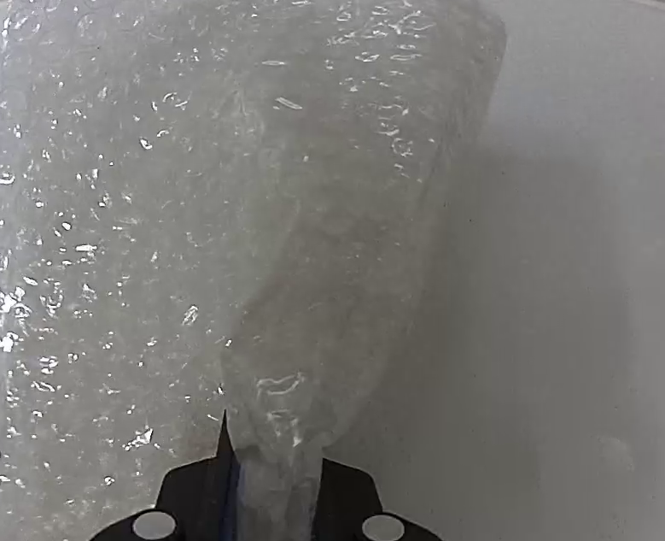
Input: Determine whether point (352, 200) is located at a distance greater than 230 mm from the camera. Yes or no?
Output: No
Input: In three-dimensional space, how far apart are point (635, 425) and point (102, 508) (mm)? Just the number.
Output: 159
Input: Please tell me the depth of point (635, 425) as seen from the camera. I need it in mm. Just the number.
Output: 142
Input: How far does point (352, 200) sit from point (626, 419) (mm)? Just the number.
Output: 109
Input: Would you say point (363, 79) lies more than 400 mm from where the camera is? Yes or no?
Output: No
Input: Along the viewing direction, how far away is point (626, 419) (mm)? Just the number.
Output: 143
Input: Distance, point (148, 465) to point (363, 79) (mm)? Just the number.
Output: 131
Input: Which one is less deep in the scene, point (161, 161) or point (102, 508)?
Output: point (102, 508)
